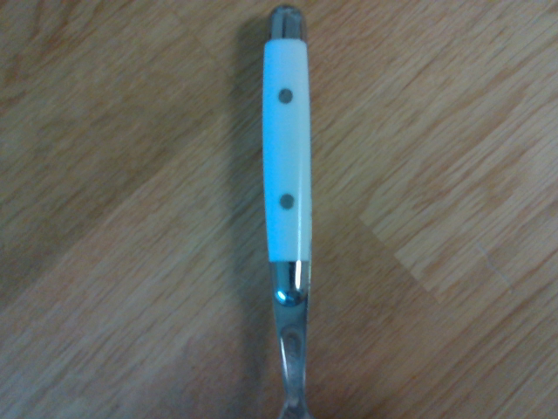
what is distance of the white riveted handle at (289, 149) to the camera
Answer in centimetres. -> Roughly 17.6 cm.
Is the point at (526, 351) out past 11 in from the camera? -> No.
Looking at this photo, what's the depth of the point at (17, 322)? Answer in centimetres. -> Roughly 18.3 cm.
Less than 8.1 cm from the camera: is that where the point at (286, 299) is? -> No.
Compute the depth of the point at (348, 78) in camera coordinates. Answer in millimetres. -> Roughly 195 mm.
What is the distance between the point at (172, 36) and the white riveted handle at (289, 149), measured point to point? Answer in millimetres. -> Roughly 64 mm.
